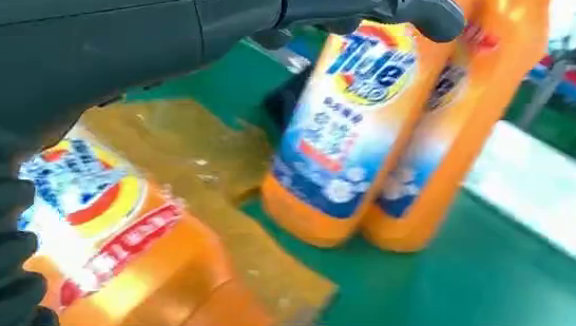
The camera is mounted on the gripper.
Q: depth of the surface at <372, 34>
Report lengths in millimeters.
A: 292 mm
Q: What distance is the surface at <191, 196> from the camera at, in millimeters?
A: 341 mm
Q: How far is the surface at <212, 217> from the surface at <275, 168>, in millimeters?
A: 62 mm
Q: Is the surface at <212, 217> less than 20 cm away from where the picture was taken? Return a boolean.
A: false
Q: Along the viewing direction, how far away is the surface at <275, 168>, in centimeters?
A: 35.5 cm
